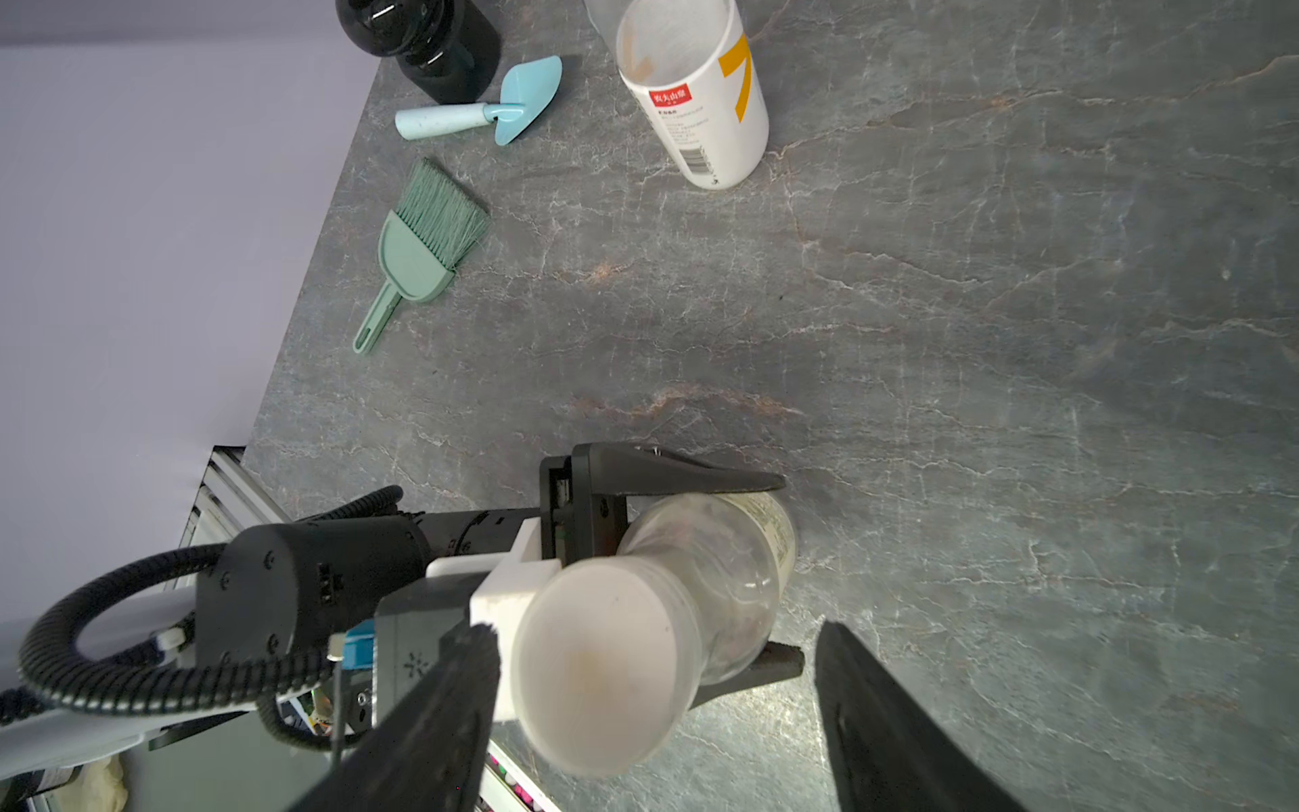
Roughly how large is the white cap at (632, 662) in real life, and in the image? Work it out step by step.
Real span ≈ 4.1 cm
Opposite edges: (511, 676), (702, 655)
Span in pixels = √((702 - 511)² + (676 - 655)²) = 192 px
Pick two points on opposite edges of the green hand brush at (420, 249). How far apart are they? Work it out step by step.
Real span ≈ 18.5 cm
Opposite edges: (363, 353), (456, 186)
Span in pixels = √((456 - 363)² + (353 - 186)²) = 191 px
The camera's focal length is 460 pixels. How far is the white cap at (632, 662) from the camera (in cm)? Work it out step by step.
Distance from the camera = focal length × real span / span in pixels = 460 × 4.1 / 192 = 9.8 cm
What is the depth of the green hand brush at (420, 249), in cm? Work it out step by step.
Distance from the camera = focal length × real span / span in pixels = 460 × 18.5 / 191 = 44.6 cm
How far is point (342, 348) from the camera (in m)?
0.491
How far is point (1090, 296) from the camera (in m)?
0.233
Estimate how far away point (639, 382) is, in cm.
33.5
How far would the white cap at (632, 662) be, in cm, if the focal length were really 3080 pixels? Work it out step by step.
Distance from the camera = focal length × real span / span in pixels = 3080 × 4.1 / 192 = 65.8 cm
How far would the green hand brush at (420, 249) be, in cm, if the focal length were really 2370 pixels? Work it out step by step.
Distance from the camera = focal length × real span / span in pixels = 2370 × 18.5 / 191 = 229.6 cm
